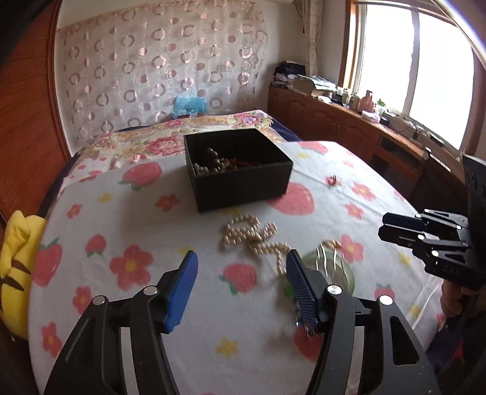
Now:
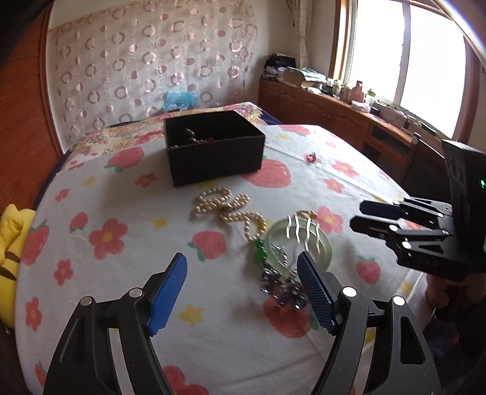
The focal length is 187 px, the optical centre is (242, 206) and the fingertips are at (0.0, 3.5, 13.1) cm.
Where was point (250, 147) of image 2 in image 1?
[278, 174]
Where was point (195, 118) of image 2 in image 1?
[217, 135]
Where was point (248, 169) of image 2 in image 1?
[274, 194]
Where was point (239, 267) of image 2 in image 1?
[271, 301]
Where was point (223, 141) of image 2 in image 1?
[252, 169]
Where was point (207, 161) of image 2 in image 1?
[234, 188]
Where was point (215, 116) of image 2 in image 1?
[237, 134]
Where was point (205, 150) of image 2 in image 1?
[233, 178]
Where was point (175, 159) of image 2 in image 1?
[202, 186]
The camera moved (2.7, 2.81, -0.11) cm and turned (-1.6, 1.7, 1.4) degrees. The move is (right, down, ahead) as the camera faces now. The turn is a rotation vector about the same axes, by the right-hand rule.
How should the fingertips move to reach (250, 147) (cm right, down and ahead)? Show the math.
In image 1: (278, 174)
Lens distortion: small
With the camera's turn undone = (278, 174) rotated by (1.6, -1.7, -1.4) degrees = (272, 168)
Parallax in x = 272 - 250 = 22 px
Pixels from centre = 272 - 242 = 30 px
Depth = (focal length × move right - pixels from centre × move ahead) / parallax = (187 × 2.7 - 30 × (-0.11)) / 22 = (504.9 - (-3.3)) / 22 = 508.2 / 22 = 23.1 cm
Right of the camera ≈ 1.0 cm
Down from the camera ≈ -7.5 cm
From the fingertips = (right, down, depth) - fingertips = (1.0, -7.5, 23.1) - (0.0, 3.5, 13.1) = (1.0, -11.0, 10.0) cm
Between the fingers? no
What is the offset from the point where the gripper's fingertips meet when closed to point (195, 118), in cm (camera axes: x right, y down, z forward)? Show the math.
In image 1: (217, 135)
Lens distortion: too large to triangulate
Estimated depth ≈ 29.0 cm
Right of the camera ≈ -8.1 cm
Down from the camera ≈ -15.3 cm
From the fingertips = (right, down, depth) - fingertips = (-8.1, -15.3, 29.0) - (0.0, 3.5, 13.1) = (-8.1, -18.8, 15.9) cm
Between the fingers? no
